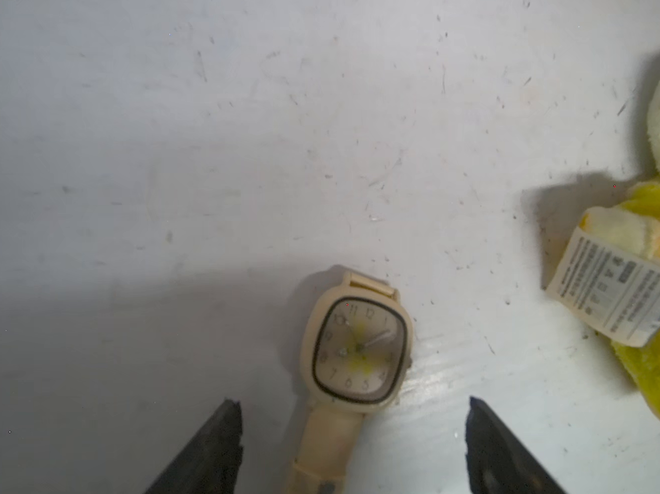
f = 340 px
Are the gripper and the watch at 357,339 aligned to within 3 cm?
yes
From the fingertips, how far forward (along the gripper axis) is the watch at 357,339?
1.6 cm
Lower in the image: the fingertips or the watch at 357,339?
the fingertips
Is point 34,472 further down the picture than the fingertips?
yes
